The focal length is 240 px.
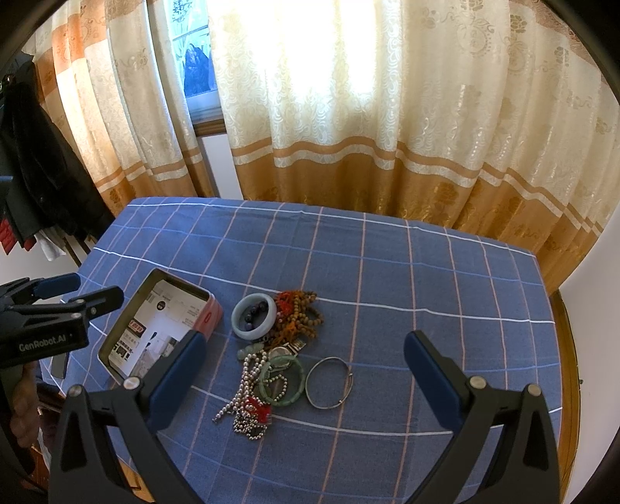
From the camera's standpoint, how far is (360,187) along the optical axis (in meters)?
0.82

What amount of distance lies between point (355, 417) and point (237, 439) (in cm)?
15.2

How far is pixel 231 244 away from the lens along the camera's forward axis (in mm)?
441

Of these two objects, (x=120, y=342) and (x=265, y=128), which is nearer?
(x=120, y=342)

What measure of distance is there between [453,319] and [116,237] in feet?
2.59

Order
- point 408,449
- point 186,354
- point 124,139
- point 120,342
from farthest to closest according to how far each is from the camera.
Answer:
point 124,139 → point 120,342 → point 408,449 → point 186,354

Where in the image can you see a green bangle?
[281, 382]

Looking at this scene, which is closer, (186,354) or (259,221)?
(186,354)

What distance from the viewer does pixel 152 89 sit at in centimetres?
50.2

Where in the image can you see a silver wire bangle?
(329,382)

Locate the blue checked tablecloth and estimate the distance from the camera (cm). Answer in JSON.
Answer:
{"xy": [426, 279], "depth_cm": 36.2}

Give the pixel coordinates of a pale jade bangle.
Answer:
(254, 316)

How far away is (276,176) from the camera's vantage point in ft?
2.47

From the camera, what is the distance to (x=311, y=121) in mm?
611

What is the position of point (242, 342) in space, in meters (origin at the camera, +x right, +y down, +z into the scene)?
(-0.087, 0.112, 0.322)

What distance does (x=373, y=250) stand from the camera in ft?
1.34

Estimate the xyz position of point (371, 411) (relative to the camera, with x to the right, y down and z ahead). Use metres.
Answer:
(0.085, 0.185, 0.248)

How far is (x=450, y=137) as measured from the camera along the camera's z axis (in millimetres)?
530

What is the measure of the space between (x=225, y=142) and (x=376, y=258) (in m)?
0.76

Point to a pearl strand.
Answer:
[244,388]

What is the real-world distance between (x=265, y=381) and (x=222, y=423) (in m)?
0.09

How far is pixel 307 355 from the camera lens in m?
0.30
